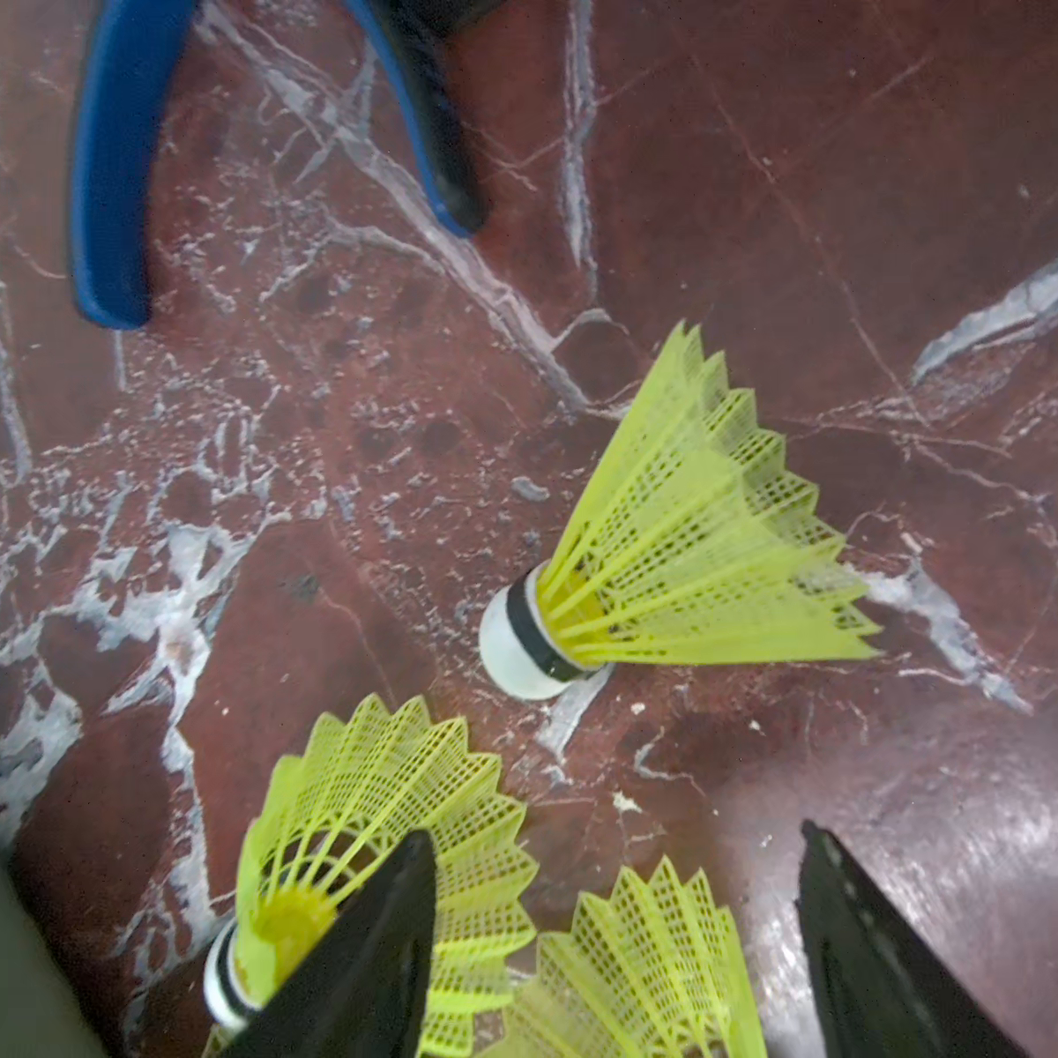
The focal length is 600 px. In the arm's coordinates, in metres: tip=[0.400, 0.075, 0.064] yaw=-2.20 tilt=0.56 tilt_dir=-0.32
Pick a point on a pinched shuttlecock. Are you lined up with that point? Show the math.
Pinched shuttlecock: at (637, 986)
Going straight down, the gripper lands at: (656, 759)
Offset right in the picture ≈ -0.005 m
Offset up in the picture ≈ -0.052 m
Picture right, in the arm's axes = (cos(yaw), sin(yaw)) = (cos(-2.20), sin(-2.20)) = (-0.589, -0.808)
Picture up, in the arm's axes = (-sin(yaw), cos(yaw)) = (0.808, -0.589)
Move = offset right * picture right + offset up * picture up = -0.005 * (-0.589, -0.808) + (-0.052) * (0.808, -0.589) = (-0.039, 0.035) m
New position = tip + move = (0.400, 0.075) + (-0.039, 0.035) = (0.361, 0.110) m
Length of the move = sqrt((-0.039)^2 + 0.035^2) = 0.052 m
Lined up (within 0.02 m)? 0.052 >= 0.02, so no
